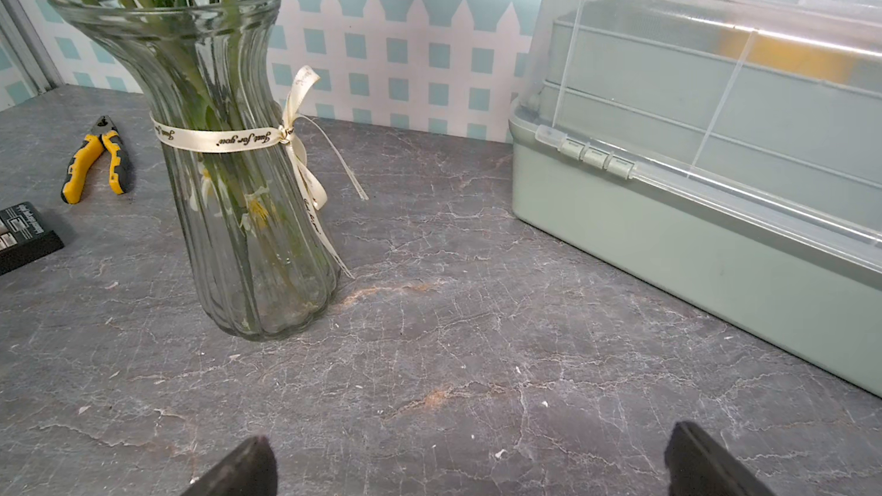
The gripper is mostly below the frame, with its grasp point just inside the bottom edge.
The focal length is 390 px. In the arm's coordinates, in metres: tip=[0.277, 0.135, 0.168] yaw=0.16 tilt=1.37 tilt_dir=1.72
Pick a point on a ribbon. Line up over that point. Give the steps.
Ribbon: at (189, 139)
Where the gripper would land: below the picture
Error right in the picture: about -0.160 m
Error up in the picture: about 0.167 m
Picture right, in the arm's axes = (cos(yaw), sin(yaw)) = (cos(0.16), sin(0.16)) = (0.987, 0.159)
Picture up, in the arm's axes = (-sin(yaw), cos(yaw)) = (-0.159, 0.987)
Move = error right * picture right + error up * picture up = -0.160 * (0.987, 0.159) + 0.167 * (-0.159, 0.987) = (-0.184, 0.139) m
New position = tip + move = (0.277, 0.135) + (-0.184, 0.139) = (0.093, 0.274) m
Length of the move = sqrt((-0.184)^2 + 0.139^2) = 0.231 m
Lined up already (within 0.02 m)? 0.231 >= 0.02, so no
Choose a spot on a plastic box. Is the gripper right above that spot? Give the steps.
Plastic box: at (775, 139)
Where the gripper would land: below the picture
Error right in the picture: about 0.204 m
Error up in the picture: about 0.201 m
Picture right, in the arm's axes = (cos(yaw), sin(yaw)) = (cos(0.16), sin(0.16)) = (0.987, 0.159)
Picture up, in the arm's axes = (-sin(yaw), cos(yaw)) = (-0.159, 0.987)
Move = error right * picture right + error up * picture up = 0.204 * (0.987, 0.159) + 0.201 * (-0.159, 0.987) = (0.169, 0.231) m
New position = tip + move = (0.277, 0.135) + (0.169, 0.231) = (0.446, 0.366) m
Length of the move = sqrt(0.169^2 + 0.231^2) = 0.286 m
Lined up (within 0.02 m)? 0.286 >= 0.02, so no
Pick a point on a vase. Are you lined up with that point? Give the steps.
Vase: at (193, 51)
Where the gripper would land: below the picture
Error right in the picture: about -0.139 m
Error up in the picture: about 0.164 m
Picture right, in the arm's axes = (cos(yaw), sin(yaw)) = (cos(0.16), sin(0.16)) = (0.987, 0.159)
Picture up, in the arm's axes = (-sin(yaw), cos(yaw)) = (-0.159, 0.987)
Move = error right * picture right + error up * picture up = -0.139 * (0.987, 0.159) + 0.164 * (-0.159, 0.987) = (-0.163, 0.140) m
New position = tip + move = (0.277, 0.135) + (-0.163, 0.140) = (0.114, 0.275) m
Length of the move = sqrt((-0.163)^2 + 0.140^2) = 0.215 m
Lined up (within 0.02 m)? 0.215 >= 0.02, so no
